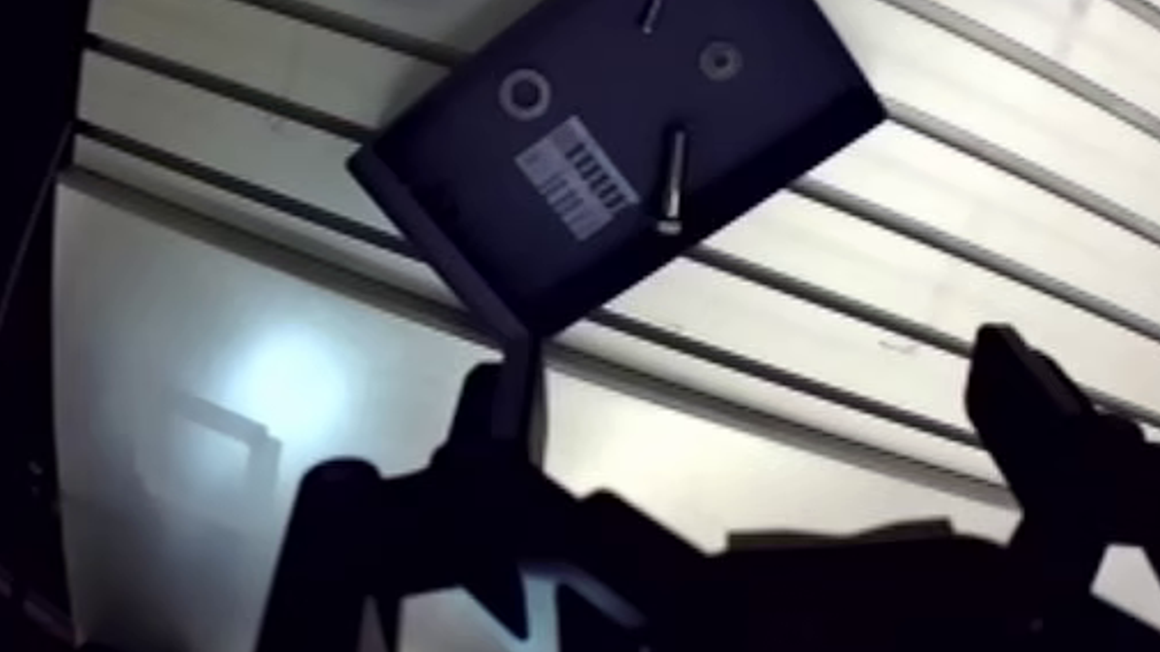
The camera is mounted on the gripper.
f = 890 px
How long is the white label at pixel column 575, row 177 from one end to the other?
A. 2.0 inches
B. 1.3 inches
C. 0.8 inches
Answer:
A
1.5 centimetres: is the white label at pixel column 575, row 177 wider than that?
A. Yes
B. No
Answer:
A
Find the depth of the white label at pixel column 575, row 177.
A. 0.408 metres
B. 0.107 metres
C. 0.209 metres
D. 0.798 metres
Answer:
A
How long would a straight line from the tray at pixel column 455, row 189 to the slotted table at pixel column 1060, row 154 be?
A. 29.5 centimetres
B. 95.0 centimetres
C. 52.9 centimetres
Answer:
A
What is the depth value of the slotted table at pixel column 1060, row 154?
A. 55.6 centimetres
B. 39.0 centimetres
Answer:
B
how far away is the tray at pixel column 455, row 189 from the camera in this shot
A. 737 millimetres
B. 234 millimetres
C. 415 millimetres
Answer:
C
